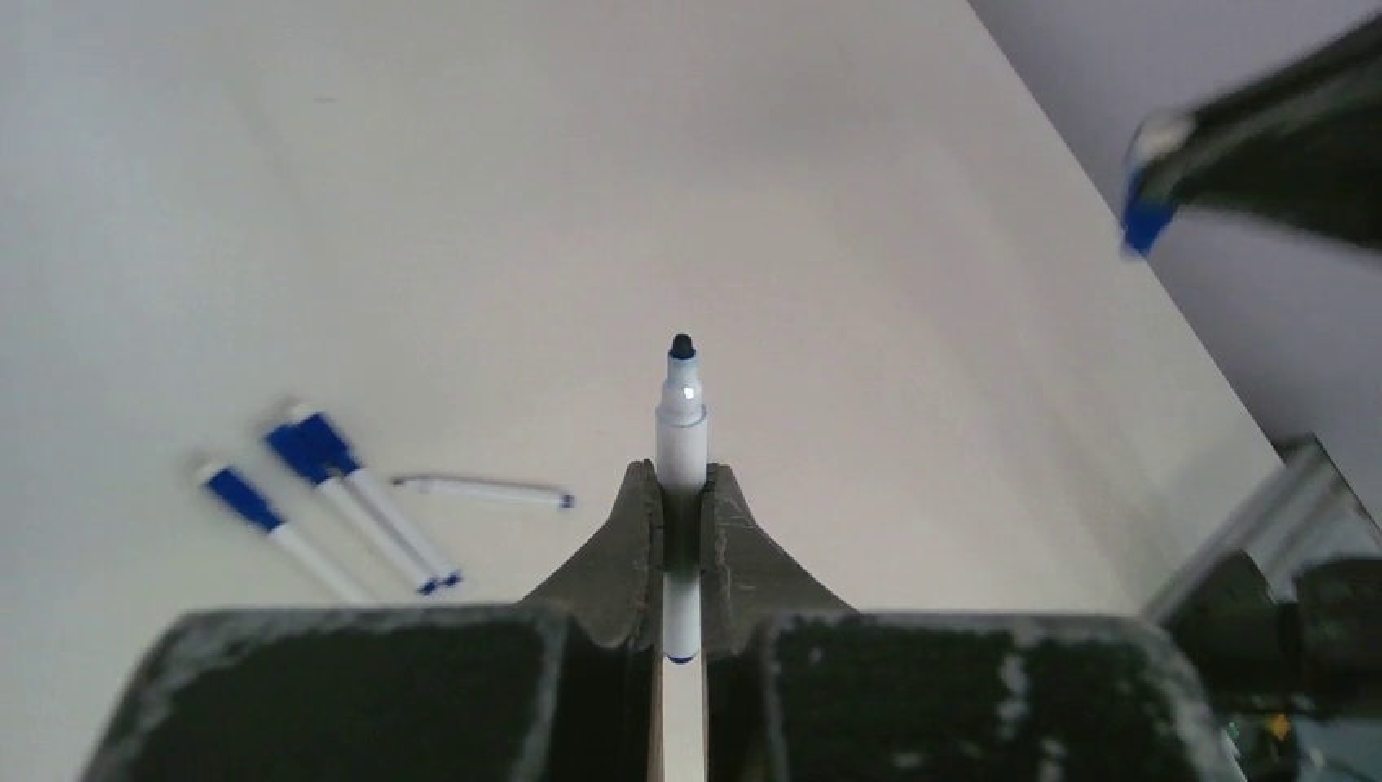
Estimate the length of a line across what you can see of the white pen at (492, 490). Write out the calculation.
Physical size ≈ 8.9 cm
Opposite edges: (393, 479), (575, 500)
Size in the image = √((575 − 393)² + (500 − 479)²) = 183 px
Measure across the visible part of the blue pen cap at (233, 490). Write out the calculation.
Physical size ≈ 4.3 cm
Opposite edges: (204, 466), (276, 525)
Size in the image = √((276 − 204)² + (525 − 466)²) = 93 px
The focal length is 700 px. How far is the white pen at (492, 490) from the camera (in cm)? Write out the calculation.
Distance from the camera = focal length × physical size / size in the image = 700 × 8.9 / 183 = 34.0 cm
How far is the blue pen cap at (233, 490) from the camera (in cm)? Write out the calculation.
Distance from the camera = focal length × physical size / size in the image = 700 × 4.3 / 93 = 32.4 cm
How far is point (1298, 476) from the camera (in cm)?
64.3
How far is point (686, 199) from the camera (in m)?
0.481
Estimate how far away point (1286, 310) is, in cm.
66.0
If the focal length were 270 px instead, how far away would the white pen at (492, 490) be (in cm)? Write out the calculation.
Distance from the camera = focal length × physical size / size in the image = 270 × 8.9 / 183 = 13.1 cm
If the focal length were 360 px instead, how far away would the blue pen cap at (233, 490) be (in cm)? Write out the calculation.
Distance from the camera = focal length × physical size / size in the image = 360 × 4.3 / 93 = 16.6 cm
